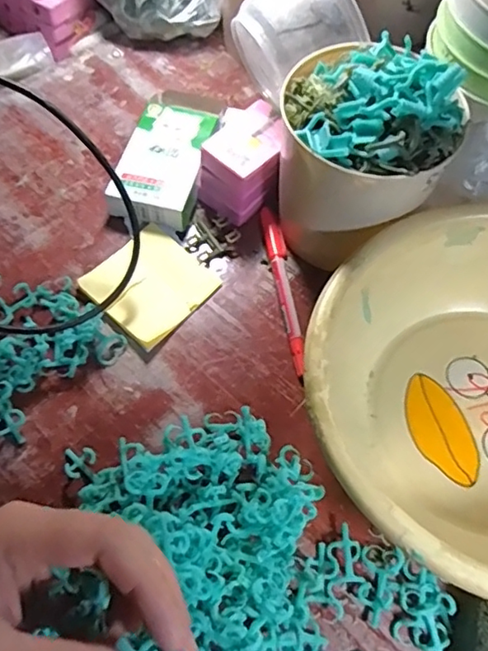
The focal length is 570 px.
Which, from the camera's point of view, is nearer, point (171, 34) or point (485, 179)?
point (485, 179)

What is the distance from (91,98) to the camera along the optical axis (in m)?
0.494

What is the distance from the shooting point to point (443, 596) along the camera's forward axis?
32.6cm

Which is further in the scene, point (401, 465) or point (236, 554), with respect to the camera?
point (401, 465)

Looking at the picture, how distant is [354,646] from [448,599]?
59 millimetres

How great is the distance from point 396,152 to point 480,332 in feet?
0.495

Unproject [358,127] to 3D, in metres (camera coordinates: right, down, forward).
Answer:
(0.067, -0.116, 0.329)

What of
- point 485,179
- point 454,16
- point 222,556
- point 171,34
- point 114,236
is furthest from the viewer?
point 171,34

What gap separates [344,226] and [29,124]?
289 millimetres

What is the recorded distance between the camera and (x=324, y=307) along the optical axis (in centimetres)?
33.7

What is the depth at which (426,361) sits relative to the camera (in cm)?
39.2

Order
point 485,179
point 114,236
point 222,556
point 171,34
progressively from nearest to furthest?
point 222,556 → point 485,179 → point 114,236 → point 171,34

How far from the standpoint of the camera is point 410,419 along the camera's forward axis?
0.378 metres

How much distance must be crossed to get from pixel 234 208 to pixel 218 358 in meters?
0.112

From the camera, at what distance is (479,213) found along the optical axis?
36.2 cm

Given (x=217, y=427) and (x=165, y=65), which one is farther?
(x=165, y=65)

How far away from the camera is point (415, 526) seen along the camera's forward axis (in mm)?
276

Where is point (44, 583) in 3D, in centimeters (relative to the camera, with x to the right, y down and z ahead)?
(-8.5, 11.0, 24.6)

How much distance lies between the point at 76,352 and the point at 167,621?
209mm

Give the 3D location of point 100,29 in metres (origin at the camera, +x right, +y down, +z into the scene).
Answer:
(-0.136, -0.280, 0.525)

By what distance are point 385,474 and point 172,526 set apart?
142 millimetres

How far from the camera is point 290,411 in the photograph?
38.1cm

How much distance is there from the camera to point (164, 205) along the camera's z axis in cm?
42.1
